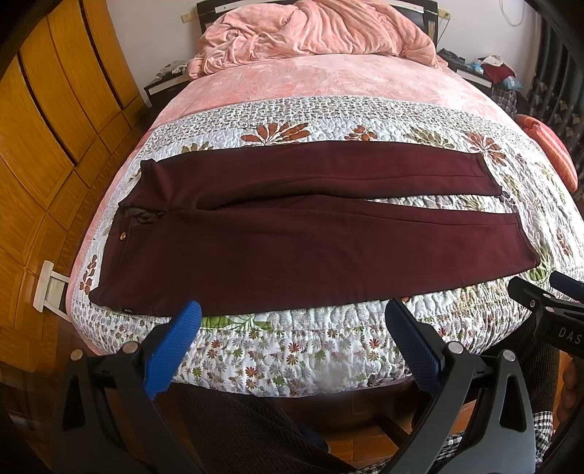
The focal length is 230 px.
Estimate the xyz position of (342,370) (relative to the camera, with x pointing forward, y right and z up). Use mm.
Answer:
(233, 59, -158)

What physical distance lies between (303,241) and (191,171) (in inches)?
11.35

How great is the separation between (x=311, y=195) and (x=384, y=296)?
19.6cm

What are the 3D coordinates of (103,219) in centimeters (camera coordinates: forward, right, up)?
(43.0, -49.7, 5.4)

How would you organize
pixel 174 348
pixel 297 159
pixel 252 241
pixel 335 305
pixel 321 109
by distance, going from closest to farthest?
1. pixel 174 348
2. pixel 335 305
3. pixel 252 241
4. pixel 297 159
5. pixel 321 109

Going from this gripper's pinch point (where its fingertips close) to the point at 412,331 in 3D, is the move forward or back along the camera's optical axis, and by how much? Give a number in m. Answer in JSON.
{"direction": "back", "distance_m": 0.050}

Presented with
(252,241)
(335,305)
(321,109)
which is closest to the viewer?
(335,305)

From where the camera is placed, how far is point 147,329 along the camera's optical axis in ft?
0.921

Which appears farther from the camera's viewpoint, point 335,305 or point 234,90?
point 234,90

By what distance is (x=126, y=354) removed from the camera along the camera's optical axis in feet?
0.198

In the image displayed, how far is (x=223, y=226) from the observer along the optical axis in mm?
348

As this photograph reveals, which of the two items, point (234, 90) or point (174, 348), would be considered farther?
point (234, 90)

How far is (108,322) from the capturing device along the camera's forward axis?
0.285 meters

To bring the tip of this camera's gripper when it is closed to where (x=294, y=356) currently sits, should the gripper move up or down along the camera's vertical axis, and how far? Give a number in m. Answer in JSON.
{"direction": "down", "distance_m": 0.106}

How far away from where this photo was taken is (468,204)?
1.119 feet

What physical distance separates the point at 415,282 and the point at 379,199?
157 millimetres

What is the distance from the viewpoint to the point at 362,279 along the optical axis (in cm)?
29.2

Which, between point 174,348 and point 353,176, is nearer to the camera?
point 174,348

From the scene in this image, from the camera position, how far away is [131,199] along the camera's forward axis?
1.298ft

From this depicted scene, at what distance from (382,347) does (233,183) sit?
1.158ft

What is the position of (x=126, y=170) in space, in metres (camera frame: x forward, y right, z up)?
(0.537, -0.523, 0.219)

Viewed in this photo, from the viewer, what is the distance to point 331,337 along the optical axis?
0.847ft

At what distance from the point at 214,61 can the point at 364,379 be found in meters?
1.443

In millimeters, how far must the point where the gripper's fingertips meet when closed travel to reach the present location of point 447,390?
99

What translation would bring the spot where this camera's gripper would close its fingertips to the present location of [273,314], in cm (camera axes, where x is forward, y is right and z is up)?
(15.3, -2.6, -6.4)

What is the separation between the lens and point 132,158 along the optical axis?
0.578m

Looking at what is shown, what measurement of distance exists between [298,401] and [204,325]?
532 millimetres
